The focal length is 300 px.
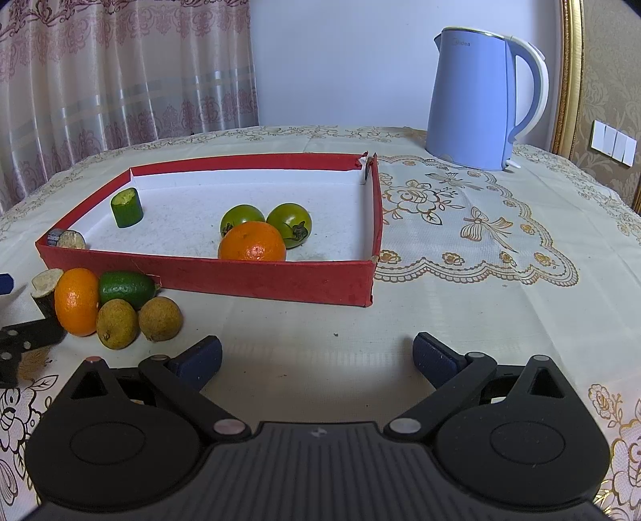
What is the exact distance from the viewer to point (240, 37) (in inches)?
39.68

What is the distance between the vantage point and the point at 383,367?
0.478 feet

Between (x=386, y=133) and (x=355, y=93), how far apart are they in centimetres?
59.9

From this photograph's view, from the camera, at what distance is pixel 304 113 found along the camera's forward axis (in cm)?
114.1

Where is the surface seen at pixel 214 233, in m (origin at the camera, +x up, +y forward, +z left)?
(0.030, 0.251, 0.092)

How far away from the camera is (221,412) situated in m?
0.062

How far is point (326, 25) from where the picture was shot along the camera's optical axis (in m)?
0.864

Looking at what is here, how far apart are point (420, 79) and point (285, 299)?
1.022 metres

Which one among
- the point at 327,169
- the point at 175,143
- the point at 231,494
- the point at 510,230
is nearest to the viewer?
the point at 231,494

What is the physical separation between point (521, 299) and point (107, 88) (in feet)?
3.809

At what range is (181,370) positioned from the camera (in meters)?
0.091

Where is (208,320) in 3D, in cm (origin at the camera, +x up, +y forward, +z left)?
(-3.2, 17.2, 6.7)

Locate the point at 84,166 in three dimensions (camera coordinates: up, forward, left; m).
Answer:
(0.245, 0.530, 0.566)

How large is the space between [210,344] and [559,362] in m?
0.193

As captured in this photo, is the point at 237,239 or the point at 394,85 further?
the point at 394,85

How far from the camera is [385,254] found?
22.4 cm

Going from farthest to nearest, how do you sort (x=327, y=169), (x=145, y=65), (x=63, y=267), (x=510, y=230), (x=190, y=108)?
(x=190, y=108), (x=145, y=65), (x=327, y=169), (x=510, y=230), (x=63, y=267)

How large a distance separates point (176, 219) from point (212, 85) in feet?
3.601

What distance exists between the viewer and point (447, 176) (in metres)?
0.360

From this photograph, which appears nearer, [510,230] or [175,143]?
[510,230]

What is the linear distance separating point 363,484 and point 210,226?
0.836ft

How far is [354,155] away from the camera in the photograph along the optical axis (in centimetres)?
30.4

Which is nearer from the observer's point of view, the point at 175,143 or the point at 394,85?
the point at 175,143
